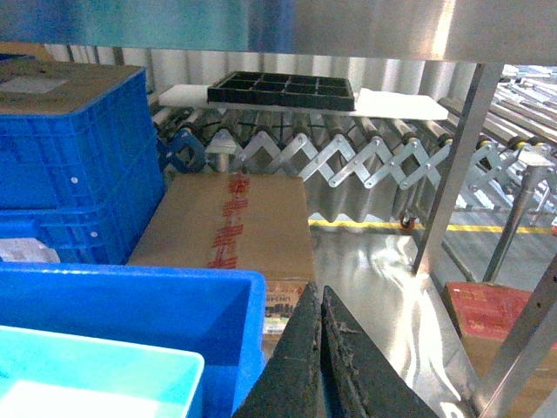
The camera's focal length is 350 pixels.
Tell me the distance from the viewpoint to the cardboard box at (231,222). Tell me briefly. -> Roughly 0.839 m from the viewpoint.
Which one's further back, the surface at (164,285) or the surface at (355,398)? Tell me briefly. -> It's the surface at (164,285).
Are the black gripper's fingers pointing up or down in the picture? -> Pointing up
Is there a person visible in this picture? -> No, nobody is visible.
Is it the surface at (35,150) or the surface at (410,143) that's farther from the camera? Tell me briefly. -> The surface at (410,143), by depth.
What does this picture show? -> It shows a black gripper over a work area with blue containers, brown cardboard, and a metal frame with a zigzag-shaped white part behind it.
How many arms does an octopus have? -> An octopus has eight arms.
